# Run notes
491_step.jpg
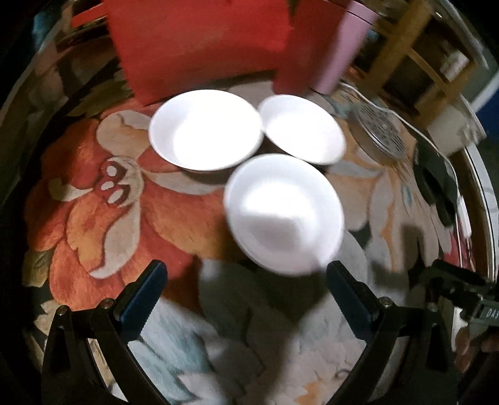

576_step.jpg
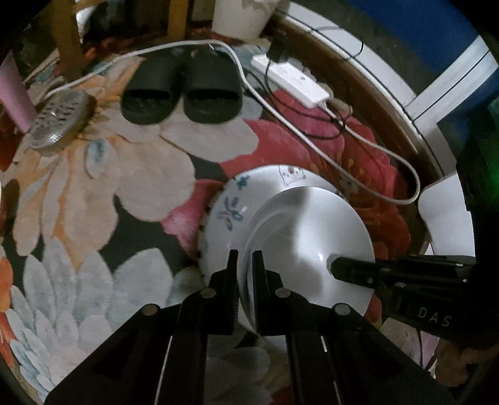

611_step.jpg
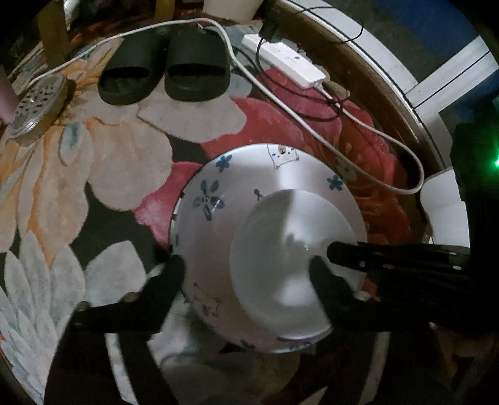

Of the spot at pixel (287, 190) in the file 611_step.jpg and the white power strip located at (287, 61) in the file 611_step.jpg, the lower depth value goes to the spot at pixel (287, 190) in the file 611_step.jpg.
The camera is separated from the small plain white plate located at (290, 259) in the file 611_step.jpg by 0.153 m.
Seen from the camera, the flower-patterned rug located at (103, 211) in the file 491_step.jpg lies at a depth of 0.169 m.
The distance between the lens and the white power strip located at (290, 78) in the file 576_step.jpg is 0.334 m.
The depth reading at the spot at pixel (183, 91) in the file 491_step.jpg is 0.245 m.
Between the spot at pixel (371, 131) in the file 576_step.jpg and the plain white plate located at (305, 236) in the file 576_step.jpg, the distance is 0.433 m.
